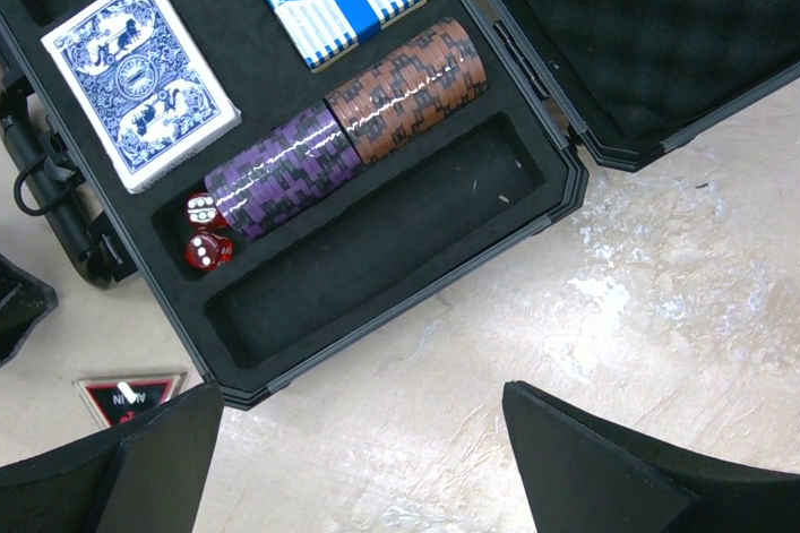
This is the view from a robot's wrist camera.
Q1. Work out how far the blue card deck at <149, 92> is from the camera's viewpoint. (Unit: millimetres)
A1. about 239 mm

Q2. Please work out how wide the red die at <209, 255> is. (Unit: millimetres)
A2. about 22 mm

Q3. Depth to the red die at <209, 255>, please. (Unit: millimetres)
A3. about 247 mm

